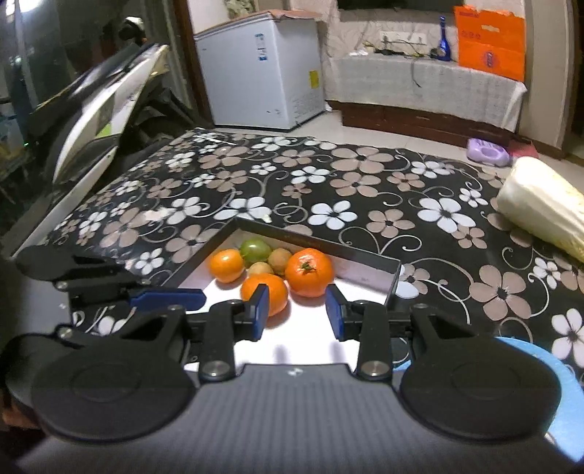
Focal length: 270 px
Operator: Which of point (x=300, y=253) and point (x=333, y=63) is the camera farther from?
Robot: That's point (x=333, y=63).
Operator: what depth is point (x=398, y=301) at
I need it in centimeters.
Robot: Roughly 21.8 cm.
Operator: camera distance: point (x=73, y=296) less than point (x=410, y=192)? Answer yes or no.
Robot: yes
Operator: Now find how far point (x=73, y=296) is from point (x=401, y=316). I need it in centimeters.
Robot: 17.3 cm
